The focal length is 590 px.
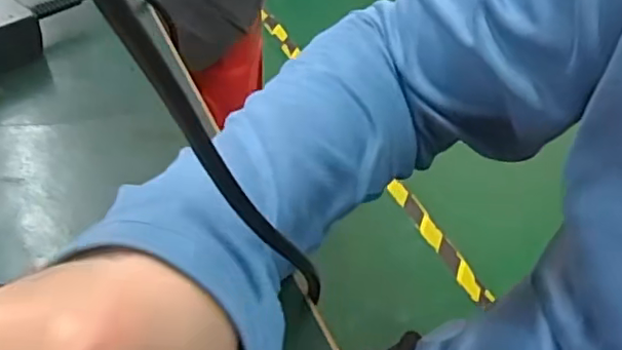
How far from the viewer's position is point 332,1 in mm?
2215

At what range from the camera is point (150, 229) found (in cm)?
18.2

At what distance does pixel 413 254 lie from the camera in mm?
1381

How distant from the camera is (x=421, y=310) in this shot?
132.0 cm

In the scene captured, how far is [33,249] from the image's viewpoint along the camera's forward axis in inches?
10.76

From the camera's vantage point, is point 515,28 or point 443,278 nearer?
point 515,28

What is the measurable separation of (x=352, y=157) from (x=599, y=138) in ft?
0.340

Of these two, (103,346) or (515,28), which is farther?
(515,28)

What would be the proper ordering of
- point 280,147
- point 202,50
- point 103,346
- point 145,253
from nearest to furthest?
point 103,346
point 145,253
point 280,147
point 202,50

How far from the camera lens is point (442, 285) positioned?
53.11 inches

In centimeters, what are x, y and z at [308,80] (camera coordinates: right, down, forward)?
(-0.2, -4.8, 30.5)

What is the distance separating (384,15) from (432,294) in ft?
3.536

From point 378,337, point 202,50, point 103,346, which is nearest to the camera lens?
point 103,346

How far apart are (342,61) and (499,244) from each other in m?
1.108

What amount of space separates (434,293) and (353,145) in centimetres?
111.4

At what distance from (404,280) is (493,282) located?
0.619 feet

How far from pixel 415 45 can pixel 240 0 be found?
0.619m

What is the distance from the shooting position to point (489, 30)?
0.277m

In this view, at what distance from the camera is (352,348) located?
123.0 centimetres

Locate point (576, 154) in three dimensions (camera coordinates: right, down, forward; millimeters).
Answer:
(113, -9, 265)

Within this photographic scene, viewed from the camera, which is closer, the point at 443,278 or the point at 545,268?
the point at 545,268

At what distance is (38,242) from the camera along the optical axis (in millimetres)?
276

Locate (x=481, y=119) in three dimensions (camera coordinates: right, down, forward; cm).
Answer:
(9.2, -3.0, 33.0)
